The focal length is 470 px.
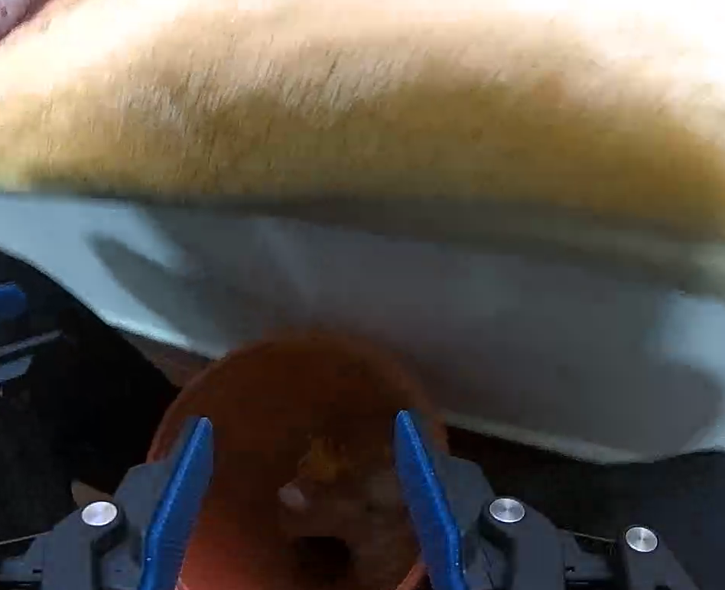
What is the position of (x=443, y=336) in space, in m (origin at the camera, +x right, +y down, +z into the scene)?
(0.054, 0.027, 0.305)

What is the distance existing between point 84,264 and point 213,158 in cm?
37.9

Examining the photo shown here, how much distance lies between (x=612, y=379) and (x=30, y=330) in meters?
0.388

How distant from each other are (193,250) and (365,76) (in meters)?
0.231

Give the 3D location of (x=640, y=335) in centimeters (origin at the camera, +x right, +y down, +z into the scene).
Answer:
(14.7, 2.0, 21.5)

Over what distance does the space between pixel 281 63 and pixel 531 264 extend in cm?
13.6

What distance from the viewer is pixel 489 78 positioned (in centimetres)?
11.7

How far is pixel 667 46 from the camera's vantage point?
0.338ft

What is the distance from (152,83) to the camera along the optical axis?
0.165 metres

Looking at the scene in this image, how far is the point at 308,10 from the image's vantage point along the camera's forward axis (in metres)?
0.147

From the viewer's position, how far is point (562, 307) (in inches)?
8.83

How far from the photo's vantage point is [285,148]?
0.503 ft

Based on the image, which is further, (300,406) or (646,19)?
(300,406)

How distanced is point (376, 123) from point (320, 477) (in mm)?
409

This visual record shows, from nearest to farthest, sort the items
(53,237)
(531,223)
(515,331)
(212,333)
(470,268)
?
(531,223), (470,268), (515,331), (53,237), (212,333)

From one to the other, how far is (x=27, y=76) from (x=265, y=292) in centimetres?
23.2

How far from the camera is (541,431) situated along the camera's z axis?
0.401 m

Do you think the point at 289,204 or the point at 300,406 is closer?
the point at 289,204

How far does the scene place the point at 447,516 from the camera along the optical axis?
0.075 metres

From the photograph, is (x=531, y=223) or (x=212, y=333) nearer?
(x=531, y=223)

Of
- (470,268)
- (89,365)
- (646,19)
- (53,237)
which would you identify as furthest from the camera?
(53,237)

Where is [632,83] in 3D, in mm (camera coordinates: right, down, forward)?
(75, -57, 103)

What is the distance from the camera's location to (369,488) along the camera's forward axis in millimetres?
447
